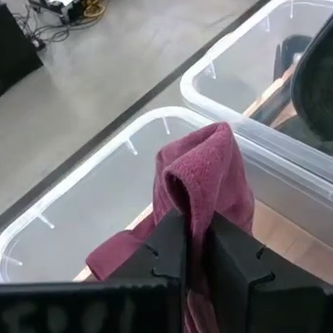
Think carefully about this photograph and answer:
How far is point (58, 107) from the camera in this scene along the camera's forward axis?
1.988 m

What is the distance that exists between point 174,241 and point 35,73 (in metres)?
2.560

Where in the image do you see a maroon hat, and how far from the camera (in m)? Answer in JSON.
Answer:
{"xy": [197, 185], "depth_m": 0.089}

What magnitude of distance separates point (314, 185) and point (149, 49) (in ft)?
7.108

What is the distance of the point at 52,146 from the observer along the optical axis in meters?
1.774

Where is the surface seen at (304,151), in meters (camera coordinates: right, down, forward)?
(0.089, -0.009, 0.192)

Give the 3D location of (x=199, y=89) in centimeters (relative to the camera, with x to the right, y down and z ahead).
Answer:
(3.0, -7.0, 27.2)

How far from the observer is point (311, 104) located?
287 mm

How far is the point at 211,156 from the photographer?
9.8cm

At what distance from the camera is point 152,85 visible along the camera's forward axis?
1.897 metres

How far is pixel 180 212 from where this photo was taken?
0.317 feet

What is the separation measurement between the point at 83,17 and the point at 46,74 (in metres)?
0.799

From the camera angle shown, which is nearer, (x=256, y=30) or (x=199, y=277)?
(x=199, y=277)

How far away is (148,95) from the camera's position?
1852mm

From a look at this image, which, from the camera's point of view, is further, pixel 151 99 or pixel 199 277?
pixel 151 99

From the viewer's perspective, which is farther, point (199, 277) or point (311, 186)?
point (311, 186)

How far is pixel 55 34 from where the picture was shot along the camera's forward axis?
8.616 feet

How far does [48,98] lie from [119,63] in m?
0.549
